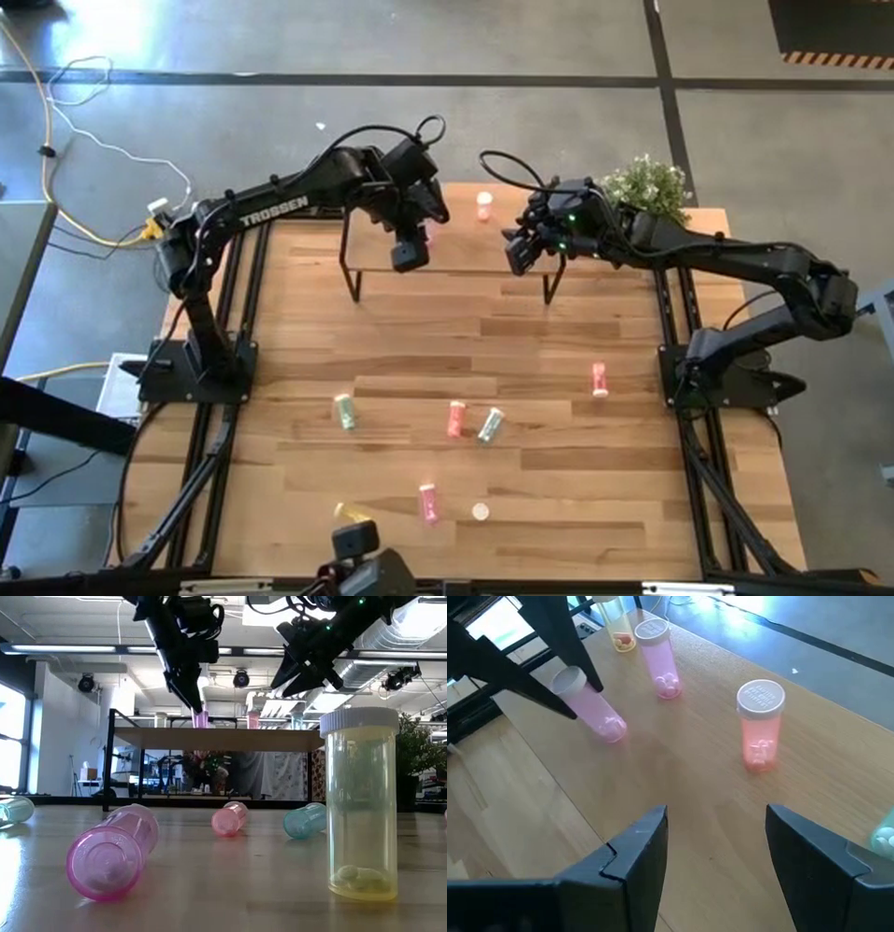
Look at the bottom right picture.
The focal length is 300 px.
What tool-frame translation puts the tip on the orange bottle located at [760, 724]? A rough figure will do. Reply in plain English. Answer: To touch the orange bottle located at [760, 724], the robot must shift its gripper 3 cm right, 2 cm up and 7 cm forward.
